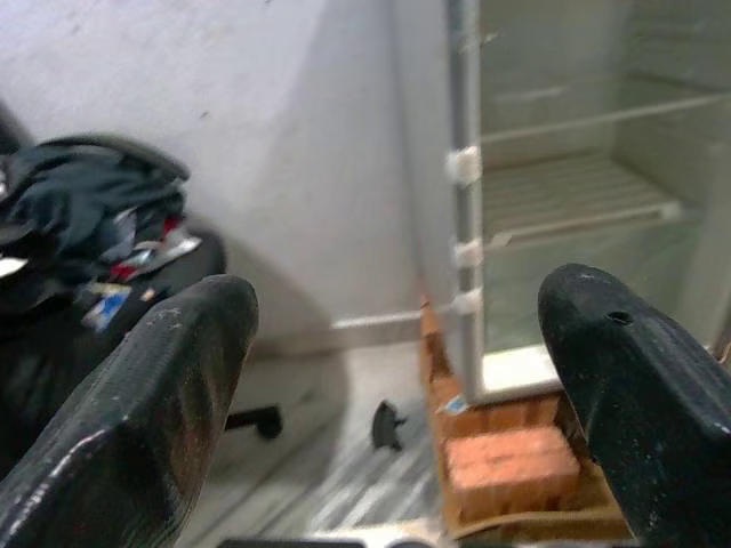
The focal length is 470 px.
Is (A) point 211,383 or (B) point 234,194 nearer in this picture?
(A) point 211,383

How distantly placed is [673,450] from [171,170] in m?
0.942

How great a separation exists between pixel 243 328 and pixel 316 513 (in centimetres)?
90.9

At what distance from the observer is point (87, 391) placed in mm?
61

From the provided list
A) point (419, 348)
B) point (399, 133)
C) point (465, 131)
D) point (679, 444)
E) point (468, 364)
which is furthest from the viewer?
point (419, 348)

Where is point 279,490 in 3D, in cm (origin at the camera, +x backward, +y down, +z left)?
(-93.3, 43.1, 17.7)

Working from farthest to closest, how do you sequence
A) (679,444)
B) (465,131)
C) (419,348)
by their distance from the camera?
(419,348)
(465,131)
(679,444)

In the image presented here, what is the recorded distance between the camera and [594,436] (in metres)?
0.079

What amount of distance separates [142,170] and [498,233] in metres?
0.659

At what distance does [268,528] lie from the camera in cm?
87.1

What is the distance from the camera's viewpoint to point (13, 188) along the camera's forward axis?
0.714 metres

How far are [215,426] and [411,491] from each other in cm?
91.1

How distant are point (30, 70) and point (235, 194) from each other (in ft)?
1.472

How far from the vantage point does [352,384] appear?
1148 millimetres

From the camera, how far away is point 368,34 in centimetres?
88.3

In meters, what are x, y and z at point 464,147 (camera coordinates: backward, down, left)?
(-0.552, -0.154, -0.116)

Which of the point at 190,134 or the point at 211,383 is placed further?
the point at 190,134

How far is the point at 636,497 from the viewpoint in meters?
0.069

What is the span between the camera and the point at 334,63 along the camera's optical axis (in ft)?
2.974

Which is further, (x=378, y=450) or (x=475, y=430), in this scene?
(x=378, y=450)

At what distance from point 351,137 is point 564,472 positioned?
0.744 m

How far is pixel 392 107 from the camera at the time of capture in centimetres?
94.4

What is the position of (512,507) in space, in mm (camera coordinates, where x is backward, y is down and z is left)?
(-791, 396, -249)
